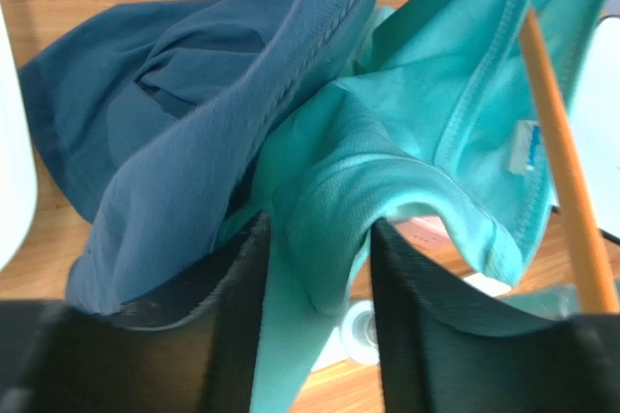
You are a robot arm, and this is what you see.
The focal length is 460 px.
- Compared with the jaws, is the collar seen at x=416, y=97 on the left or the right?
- Right.
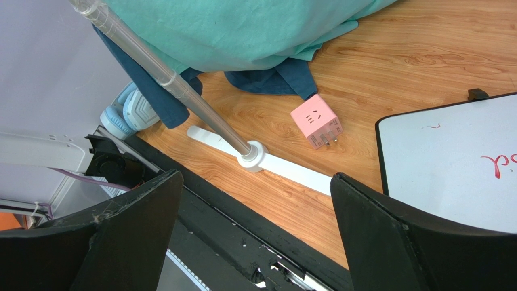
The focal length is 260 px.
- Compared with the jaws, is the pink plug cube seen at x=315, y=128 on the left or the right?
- Right.
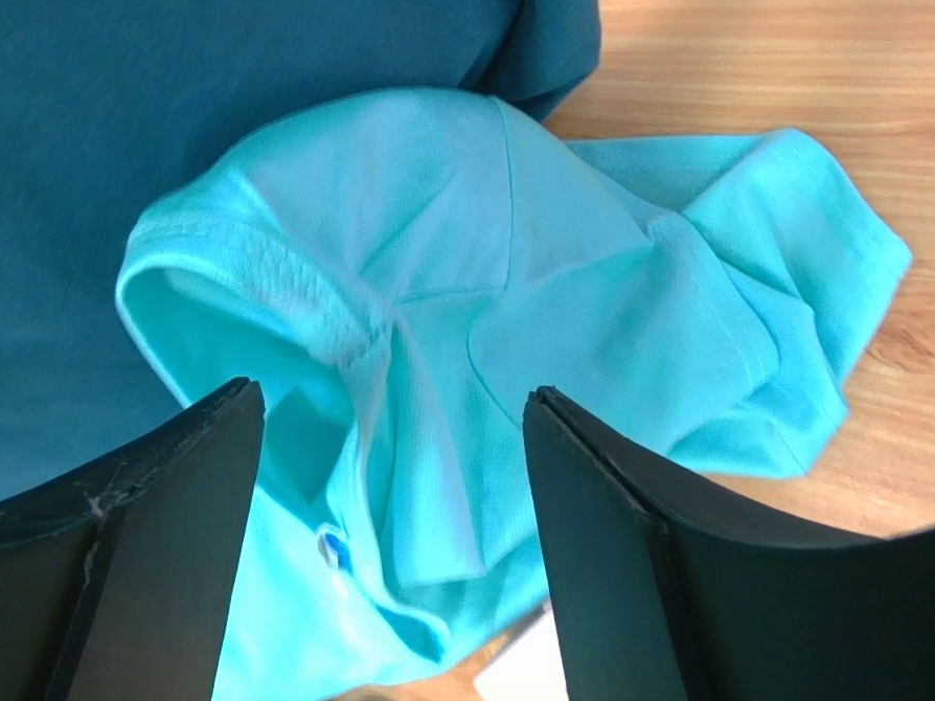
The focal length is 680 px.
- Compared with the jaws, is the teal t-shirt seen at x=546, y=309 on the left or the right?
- Right.
